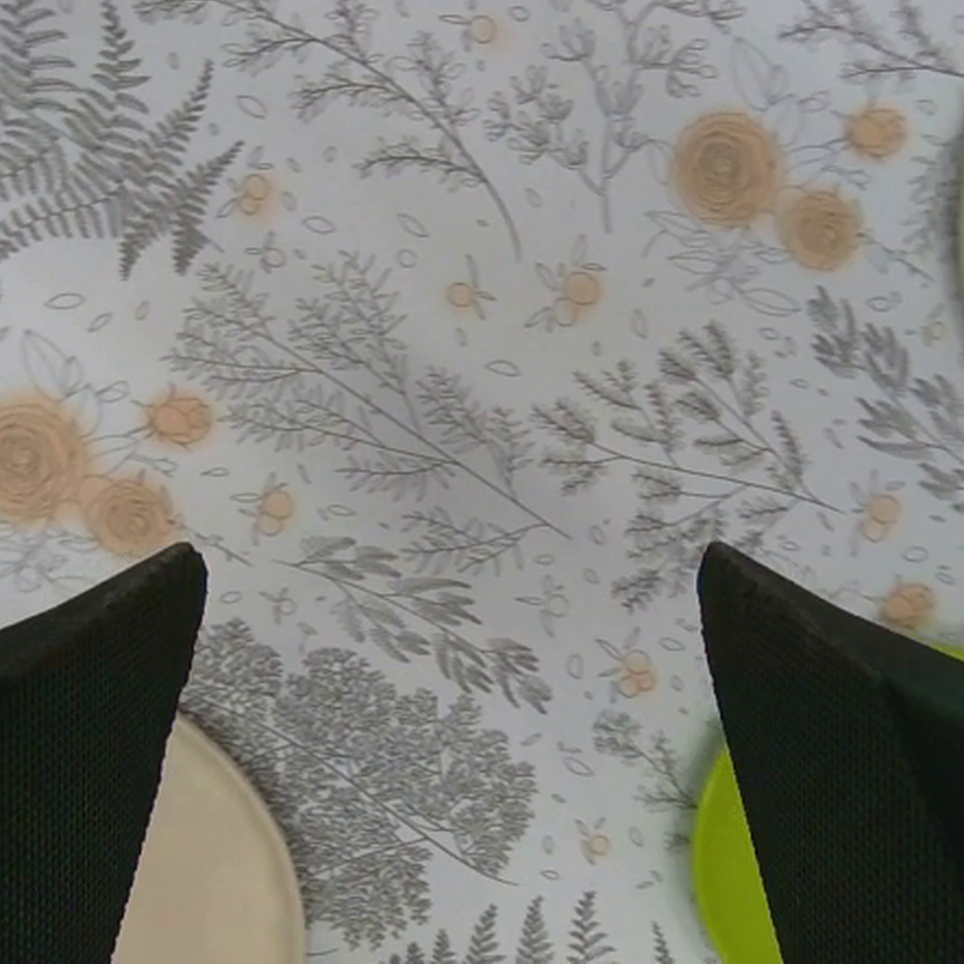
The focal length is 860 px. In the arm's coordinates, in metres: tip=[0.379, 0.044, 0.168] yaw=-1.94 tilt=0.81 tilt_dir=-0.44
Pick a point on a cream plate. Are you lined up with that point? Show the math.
Cream plate: pixel (216, 897)
Where the gripper would land if it went straight down: (421, 477)
Error right in the picture ≈ -0.075 m
Error up in the picture ≈ -0.152 m
Picture right, in the arm's axes = (cos(yaw), sin(yaw)) = (cos(-1.94), sin(-1.94)) = (-0.361, -0.933)
Picture up, in the arm's axes = (-sin(yaw), cos(yaw)) = (0.933, -0.361)
Move = error right × picture right + error up × picture up = -0.075 × (-0.361, -0.933) + (-0.152) × (0.933, -0.361) = (-0.115, 0.125) m
New position = tip + move = (0.379, 0.044) + (-0.115, 0.125) = (0.264, 0.169) m
Distance to move = √((-0.115)² + 0.125²) = 0.170 m
Lined up (within 0.02 m)? 0.170 ≥ 0.02, so no
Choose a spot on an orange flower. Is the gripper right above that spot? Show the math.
Orange flower: pixel (27, 453)
Where the gripper would land if it went straight down: (421, 477)
Error right in the picture ≈ -0.136 m
Error up in the picture ≈ 0.008 m
Picture right, in the arm's axes = (cos(yaw), sin(yaw)) = (cos(-1.94), sin(-1.94)) = (-0.361, -0.933)
Picture up, in the arm's axes = (-sin(yaw), cos(yaw)) = (0.933, -0.361)
Move = error right × picture right + error up × picture up = -0.136 × (-0.361, -0.933) + 0.008 × (0.933, -0.361) = (0.057, 0.124) m
New position = tip + move = (0.379, 0.044) + (0.057, 0.124) = (0.436, 0.168) m
Distance to move = √(0.057² + 0.124²) = 0.136 m
Lined up (within 0.02 m)? 0.136 ≥ 0.02, so no
